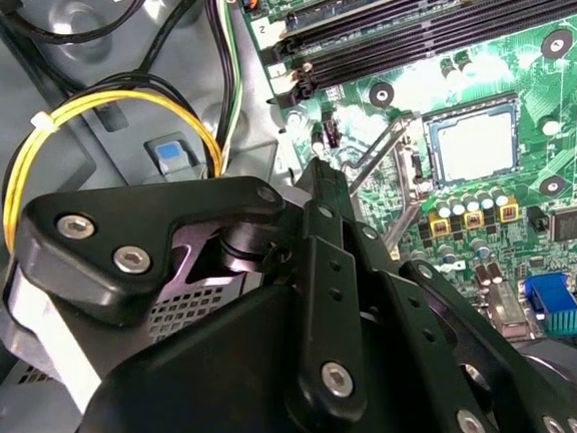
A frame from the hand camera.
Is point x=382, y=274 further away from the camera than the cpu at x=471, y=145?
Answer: no
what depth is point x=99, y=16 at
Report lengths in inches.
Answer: 7.4 inches
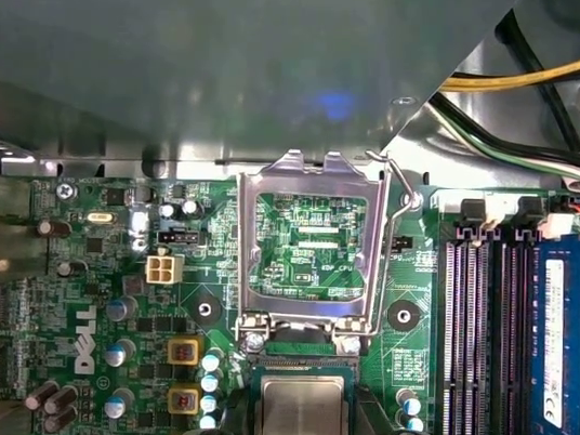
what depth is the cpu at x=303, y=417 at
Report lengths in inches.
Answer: 5.9 inches
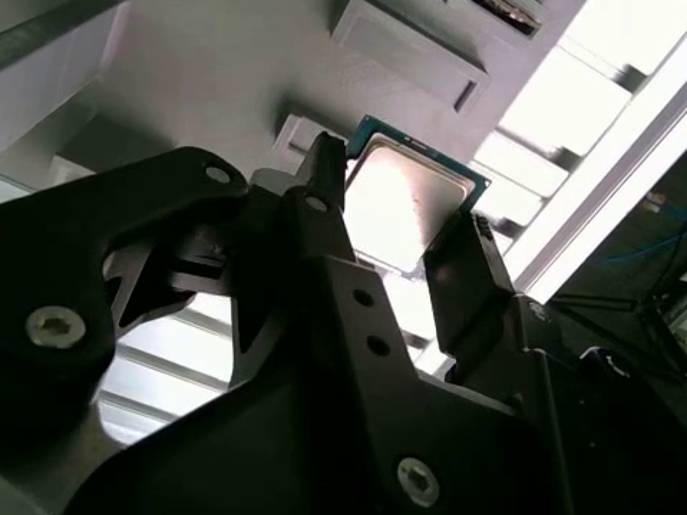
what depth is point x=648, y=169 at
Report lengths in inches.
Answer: 9.5 inches
